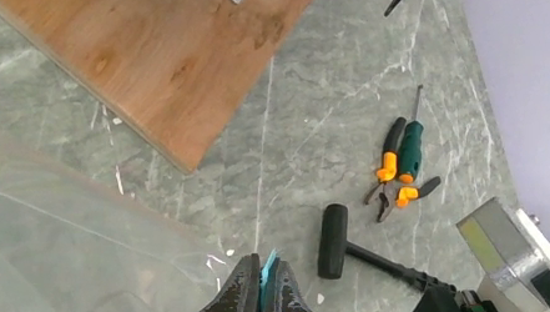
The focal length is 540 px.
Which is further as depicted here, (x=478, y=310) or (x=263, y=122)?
(x=263, y=122)

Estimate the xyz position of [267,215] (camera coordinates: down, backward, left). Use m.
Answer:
(0.055, -0.497, 0.006)

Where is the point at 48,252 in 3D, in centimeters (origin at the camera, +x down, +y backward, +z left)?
(6.8, -37.4, 15.8)

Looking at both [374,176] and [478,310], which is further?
[374,176]

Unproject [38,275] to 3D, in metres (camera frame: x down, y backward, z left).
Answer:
(0.082, -0.365, 0.161)

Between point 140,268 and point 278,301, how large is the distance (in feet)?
1.072

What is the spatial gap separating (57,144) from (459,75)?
57.6 centimetres

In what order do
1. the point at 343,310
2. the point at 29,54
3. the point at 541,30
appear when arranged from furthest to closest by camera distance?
the point at 541,30
the point at 343,310
the point at 29,54

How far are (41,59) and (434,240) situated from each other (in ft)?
1.508

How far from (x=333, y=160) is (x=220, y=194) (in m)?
0.149

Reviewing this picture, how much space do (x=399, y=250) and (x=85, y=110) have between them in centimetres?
36.0

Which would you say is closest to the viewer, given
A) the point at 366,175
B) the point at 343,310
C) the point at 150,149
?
the point at 150,149

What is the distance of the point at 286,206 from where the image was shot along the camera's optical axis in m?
0.514

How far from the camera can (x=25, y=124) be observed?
1.289ft

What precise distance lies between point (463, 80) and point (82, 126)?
0.560 m

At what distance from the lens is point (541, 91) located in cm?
76.6

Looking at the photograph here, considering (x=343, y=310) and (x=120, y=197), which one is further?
(x=343, y=310)

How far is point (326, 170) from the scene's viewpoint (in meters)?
0.560

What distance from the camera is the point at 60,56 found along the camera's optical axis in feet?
1.348

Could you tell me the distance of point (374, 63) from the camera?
2.172ft

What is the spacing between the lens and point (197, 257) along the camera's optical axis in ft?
1.448

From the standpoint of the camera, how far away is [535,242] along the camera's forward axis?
0.212 metres

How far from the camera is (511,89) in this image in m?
0.801
